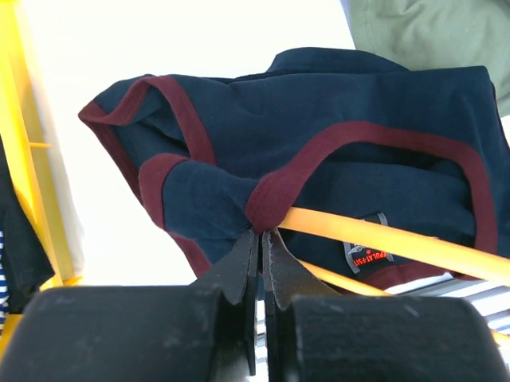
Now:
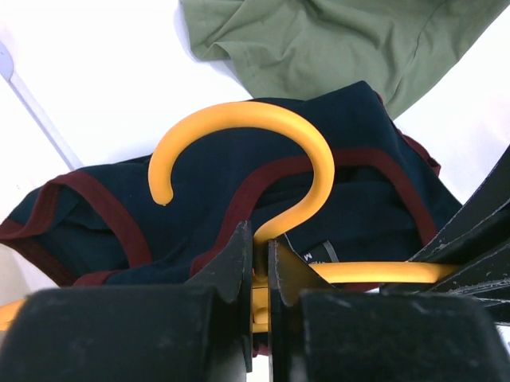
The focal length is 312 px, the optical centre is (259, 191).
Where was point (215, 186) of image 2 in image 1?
[293, 133]
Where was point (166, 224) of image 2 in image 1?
[237, 155]
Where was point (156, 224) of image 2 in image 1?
[227, 152]
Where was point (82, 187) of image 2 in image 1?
[170, 94]
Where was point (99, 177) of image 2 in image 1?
[187, 88]
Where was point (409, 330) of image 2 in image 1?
on the gripper
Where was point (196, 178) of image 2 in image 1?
[277, 119]
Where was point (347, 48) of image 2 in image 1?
[481, 19]
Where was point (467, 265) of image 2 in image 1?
moved
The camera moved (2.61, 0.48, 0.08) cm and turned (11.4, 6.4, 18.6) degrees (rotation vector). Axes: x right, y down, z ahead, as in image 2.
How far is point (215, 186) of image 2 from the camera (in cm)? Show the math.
In image 1: (293, 133)
Lens distortion: small
Corrected for the turn = (293, 133) rotated by (-11.4, -6.4, -18.6) degrees = (248, 193)
Disparity in x = 248 - 215 = 33 px
Pixels from centre = 248 - 259 = -11 px
Depth = (focal length * move right - pixels from centre * move ahead) / disparity = (312 * 2.61 - (-11) * 0.08) / 33 = (814.32 - (-0.88)) / 33 = 815.2 / 33 = 24.7 cm
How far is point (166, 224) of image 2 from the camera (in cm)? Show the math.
In image 1: (237, 155)
Lens distortion: small
Corrected for the turn = (237, 155) rotated by (-11.4, -6.4, -18.6) degrees = (202, 231)
Disparity in x = 202 - 166 = 36 px
Pixels from centre = 202 - 259 = -57 px
Depth = (focal length * move right - pixels from centre * move ahead) / disparity = (312 * 2.61 - (-57) * 0.08) / 36 = (814.32 - (-4.56)) / 36 = 818.88 / 36 = 22.7 cm
